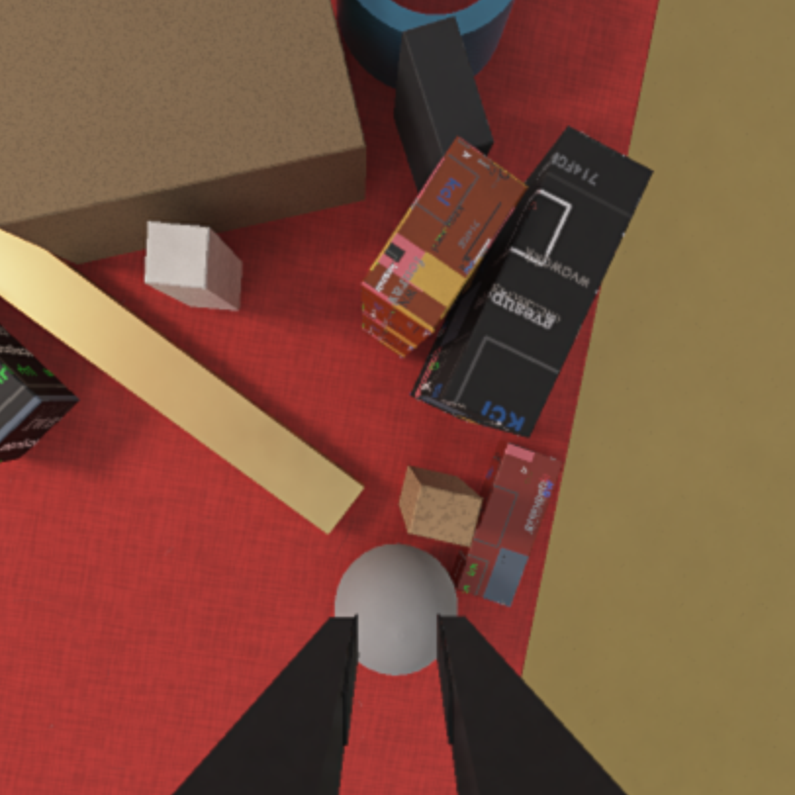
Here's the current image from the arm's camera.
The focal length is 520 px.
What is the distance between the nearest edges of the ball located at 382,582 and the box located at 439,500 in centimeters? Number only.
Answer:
1.6
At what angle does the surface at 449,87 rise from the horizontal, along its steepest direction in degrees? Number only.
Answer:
0
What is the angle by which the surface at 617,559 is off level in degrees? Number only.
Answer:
0
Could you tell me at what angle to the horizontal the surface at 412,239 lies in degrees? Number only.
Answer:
0
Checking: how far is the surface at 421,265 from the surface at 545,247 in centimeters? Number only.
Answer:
4.5
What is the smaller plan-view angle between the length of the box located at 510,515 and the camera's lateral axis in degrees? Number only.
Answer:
70
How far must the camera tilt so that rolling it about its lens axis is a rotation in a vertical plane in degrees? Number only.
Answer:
86
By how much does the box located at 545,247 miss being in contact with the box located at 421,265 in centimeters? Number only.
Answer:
0.4
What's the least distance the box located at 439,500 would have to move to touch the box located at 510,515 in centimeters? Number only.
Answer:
1.4
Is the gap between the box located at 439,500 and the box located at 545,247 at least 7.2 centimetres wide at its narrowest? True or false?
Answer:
False
